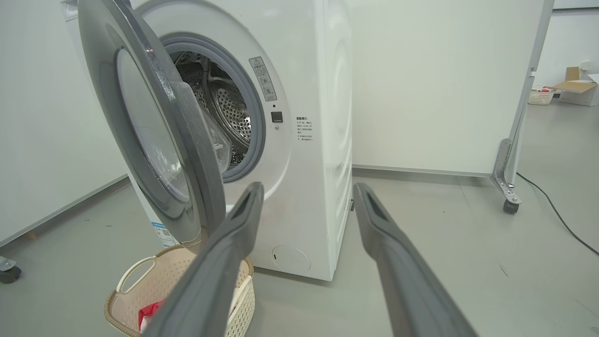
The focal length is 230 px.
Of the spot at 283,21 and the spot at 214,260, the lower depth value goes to the spot at 214,260.
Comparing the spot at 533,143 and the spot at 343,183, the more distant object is the spot at 533,143.
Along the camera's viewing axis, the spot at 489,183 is 98.0 centimetres out.
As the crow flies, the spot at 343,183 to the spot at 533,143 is 141.6 centimetres.
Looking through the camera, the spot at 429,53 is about 75.5 centimetres away.
